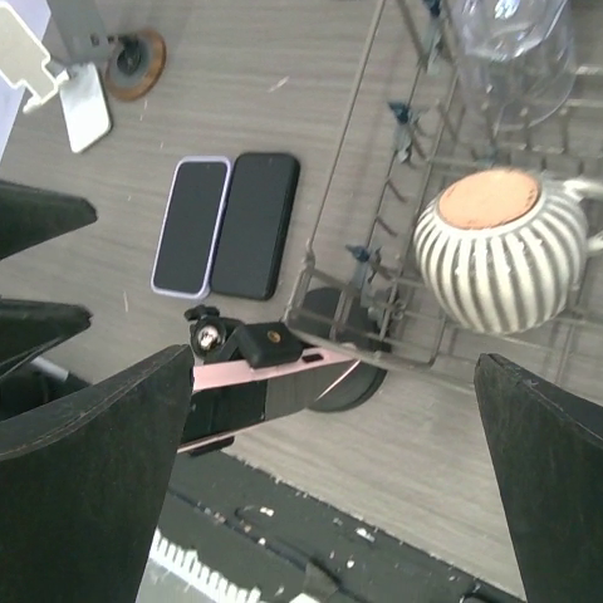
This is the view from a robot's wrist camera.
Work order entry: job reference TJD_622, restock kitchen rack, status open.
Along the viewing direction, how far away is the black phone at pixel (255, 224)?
Approximately 0.484 meters.
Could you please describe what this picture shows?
A gripper's dark fingers frame a grey wood-look surface with phones lying on it, next to a wire rack holding an upturned mug and a clear glass.
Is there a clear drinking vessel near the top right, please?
Yes, there is.
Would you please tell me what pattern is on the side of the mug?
It has light vertical ribs separated by darker grey stripes.
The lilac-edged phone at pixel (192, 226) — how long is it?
I'd put the lilac-edged phone at pixel (192, 226) at 0.150 meters.
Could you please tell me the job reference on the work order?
TJD_622
